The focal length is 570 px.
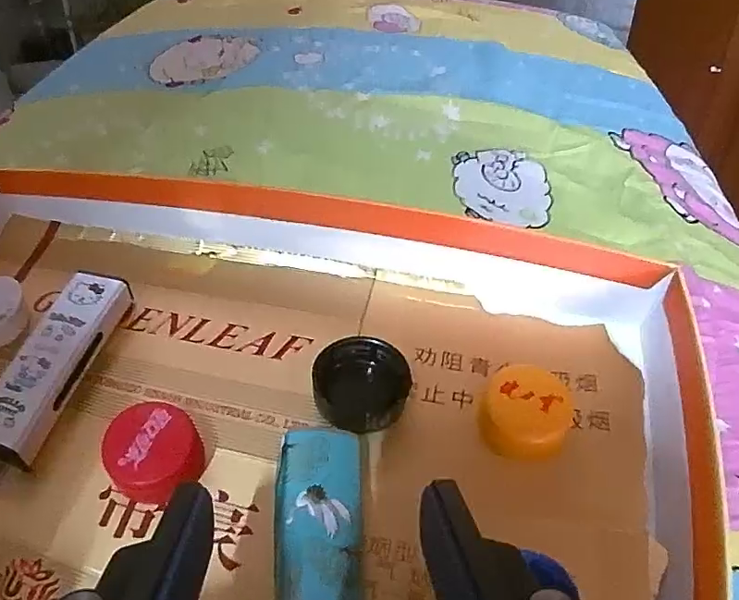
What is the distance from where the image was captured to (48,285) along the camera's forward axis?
0.209 meters

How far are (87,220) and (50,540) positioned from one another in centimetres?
14.5

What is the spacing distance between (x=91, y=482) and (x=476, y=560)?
0.399ft

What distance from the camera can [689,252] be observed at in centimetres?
24.7

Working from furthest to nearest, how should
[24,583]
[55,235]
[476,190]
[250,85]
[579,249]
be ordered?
1. [250,85]
2. [476,190]
3. [55,235]
4. [579,249]
5. [24,583]

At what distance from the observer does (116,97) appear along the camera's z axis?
34.5cm

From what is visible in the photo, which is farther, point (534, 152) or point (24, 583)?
point (534, 152)

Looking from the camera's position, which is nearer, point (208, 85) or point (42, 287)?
point (42, 287)

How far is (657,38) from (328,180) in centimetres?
51.6

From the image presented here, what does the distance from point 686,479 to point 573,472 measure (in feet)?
0.119

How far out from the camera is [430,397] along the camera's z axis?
7.08 inches

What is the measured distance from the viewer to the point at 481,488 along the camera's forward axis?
158 millimetres

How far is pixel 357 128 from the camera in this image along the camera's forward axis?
0.304 meters

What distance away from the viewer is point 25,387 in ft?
0.524

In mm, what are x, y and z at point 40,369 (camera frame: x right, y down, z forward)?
(-109, 21, 165)

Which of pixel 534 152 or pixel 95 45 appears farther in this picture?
pixel 95 45

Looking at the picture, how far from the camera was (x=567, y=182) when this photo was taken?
27.9 centimetres

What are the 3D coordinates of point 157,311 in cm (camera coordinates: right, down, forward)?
(-7.9, 0.3, 20.1)

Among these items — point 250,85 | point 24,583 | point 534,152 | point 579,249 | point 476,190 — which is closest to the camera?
point 24,583

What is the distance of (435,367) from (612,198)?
153 mm

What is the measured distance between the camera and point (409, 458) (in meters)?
0.164

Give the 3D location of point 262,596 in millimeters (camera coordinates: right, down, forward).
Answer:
(-27, 77, 131)

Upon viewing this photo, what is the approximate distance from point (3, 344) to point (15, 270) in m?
0.045
